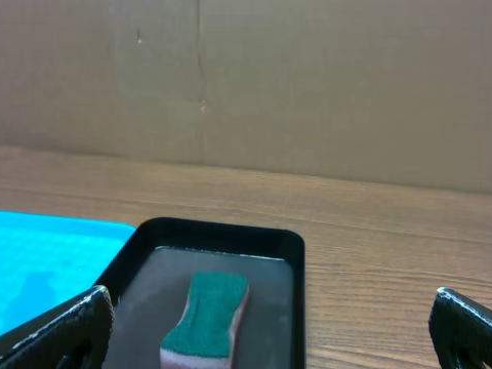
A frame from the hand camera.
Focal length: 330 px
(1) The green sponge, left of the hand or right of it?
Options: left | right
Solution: left
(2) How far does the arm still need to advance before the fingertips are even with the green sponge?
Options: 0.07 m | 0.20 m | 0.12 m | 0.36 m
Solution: 0.12 m
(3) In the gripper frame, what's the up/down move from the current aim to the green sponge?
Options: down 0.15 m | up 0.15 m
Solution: down 0.15 m
